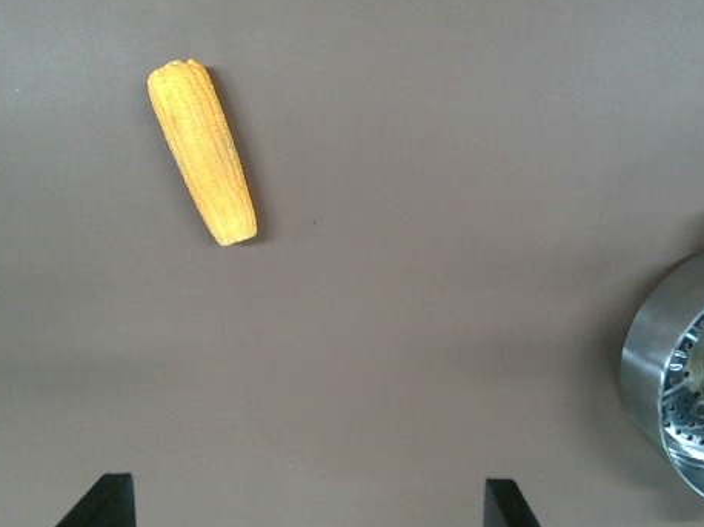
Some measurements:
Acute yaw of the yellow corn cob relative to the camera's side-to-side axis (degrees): 71 deg
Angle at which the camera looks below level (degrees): 77 deg
